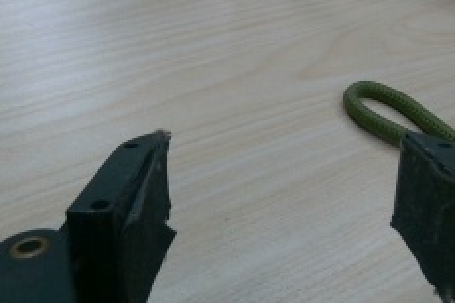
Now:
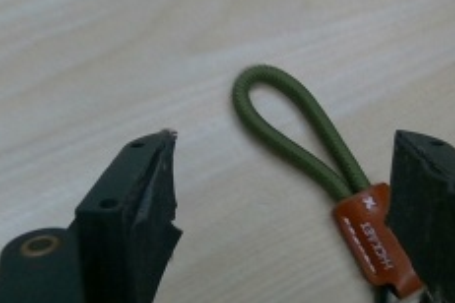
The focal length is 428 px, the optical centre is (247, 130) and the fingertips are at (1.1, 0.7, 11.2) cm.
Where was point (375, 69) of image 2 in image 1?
out of view
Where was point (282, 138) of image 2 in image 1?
[400, 133]
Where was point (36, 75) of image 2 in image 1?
[175, 91]
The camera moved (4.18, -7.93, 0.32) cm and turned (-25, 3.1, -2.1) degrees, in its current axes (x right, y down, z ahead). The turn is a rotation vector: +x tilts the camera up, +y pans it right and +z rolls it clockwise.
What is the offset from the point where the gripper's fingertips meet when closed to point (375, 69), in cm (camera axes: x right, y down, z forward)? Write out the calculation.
Same point in image 1: out of view, so can't triangulate
Depth ≈ 18.8 cm
Right of the camera = (x − centre x) × depth / focal length = (375 − 247) × 18.8 / 428 = 5.6 cm
Down from the camera = (y − centre y) × depth / focal length = (69 − 130) × 18.8 / 428 = -2.7 cm
From the fingertips = (right, down, depth) − fingertips = (5.6, -2.7, 18.8) − (1.1, 0.7, 11.2) = (4.5, -3.4, 7.6) cm
Would closing now pinch that exact spot? no
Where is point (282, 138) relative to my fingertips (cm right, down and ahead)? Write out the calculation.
Same point in image 1: (400, 133)
Lens distortion: small
Without the rotation = (400, 133) rotated by (25, -3.1, 2.1) degrees = (391, -58)
Disparity in y = -58 − 138 = -196 px
Pixels from centre = -58 − 130 = -188 px
Depth = (focal length × move down − pixels from centre × move ahead) / disparity = (428 × (-7.93) − (-188) × 0.32) / (-196) = (-3394.04 − (-60.16)) / (-196) = -3333.88 / (-196) = 17.0 cm
Right of the camera = (x − centre x) × depth / focal length = (282 − 247) × 17.0 / 428 = 1.4 cm
Down from the camera = (y − centre y) × depth / focal length = (138 − 130) × 17.0 / 428 = 0.3 cm
From the fingertips = (right, down, depth) − fingertips = (1.4, 0.3, 17.0) − (1.1, 0.7, 11.2) = (0.3, -0.4, 5.8) cm
Would closing now pinch that exact spot? no
